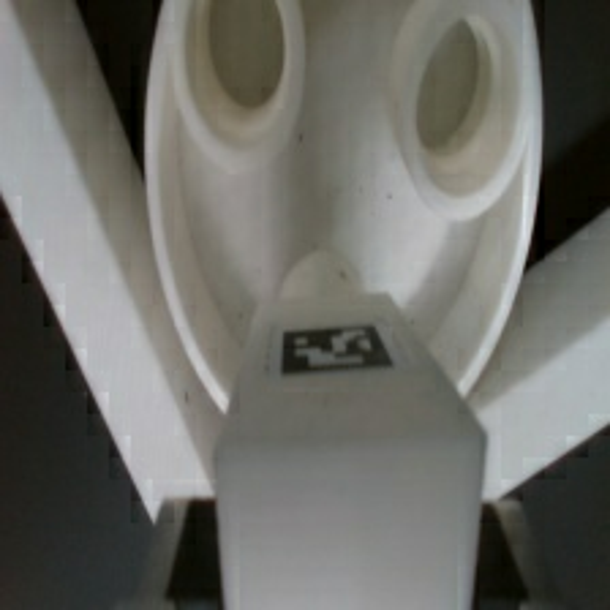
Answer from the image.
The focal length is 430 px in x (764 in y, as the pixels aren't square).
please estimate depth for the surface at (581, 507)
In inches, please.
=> 6.9 in
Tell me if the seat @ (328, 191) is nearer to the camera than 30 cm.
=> Yes
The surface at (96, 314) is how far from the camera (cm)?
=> 12.0 cm
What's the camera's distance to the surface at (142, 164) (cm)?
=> 13.9 cm
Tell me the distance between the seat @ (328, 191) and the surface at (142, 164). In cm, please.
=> 6.0 cm
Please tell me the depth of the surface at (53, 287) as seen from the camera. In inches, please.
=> 4.6 in
